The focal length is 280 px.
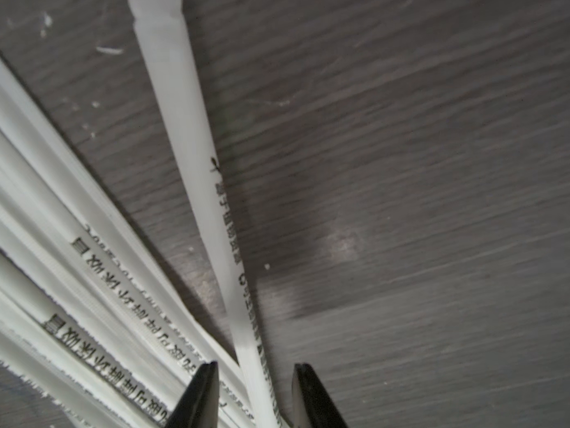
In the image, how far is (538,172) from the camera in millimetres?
92

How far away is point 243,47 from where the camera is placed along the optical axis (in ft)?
0.25

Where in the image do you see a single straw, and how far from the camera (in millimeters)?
[197,141], 82 millimeters

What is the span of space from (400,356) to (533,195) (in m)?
0.07

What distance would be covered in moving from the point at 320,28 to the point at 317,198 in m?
0.04

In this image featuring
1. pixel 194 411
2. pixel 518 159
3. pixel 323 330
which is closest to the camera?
pixel 194 411

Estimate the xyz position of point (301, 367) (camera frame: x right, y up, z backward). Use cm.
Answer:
(0.5, -4.6, -8.9)

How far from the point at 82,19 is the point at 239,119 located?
0.158 feet

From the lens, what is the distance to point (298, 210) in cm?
9.4

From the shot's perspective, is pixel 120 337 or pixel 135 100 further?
pixel 120 337

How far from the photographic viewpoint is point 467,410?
0.13 metres

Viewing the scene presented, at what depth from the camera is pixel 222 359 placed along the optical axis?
11.3 cm

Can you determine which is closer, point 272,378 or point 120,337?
point 120,337

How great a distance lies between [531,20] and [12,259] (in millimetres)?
170

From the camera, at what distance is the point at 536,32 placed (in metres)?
0.08

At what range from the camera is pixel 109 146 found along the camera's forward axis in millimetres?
83

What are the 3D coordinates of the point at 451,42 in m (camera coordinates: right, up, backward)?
(0.044, 0.043, -0.078)

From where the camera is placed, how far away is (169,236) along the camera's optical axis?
9.5 cm
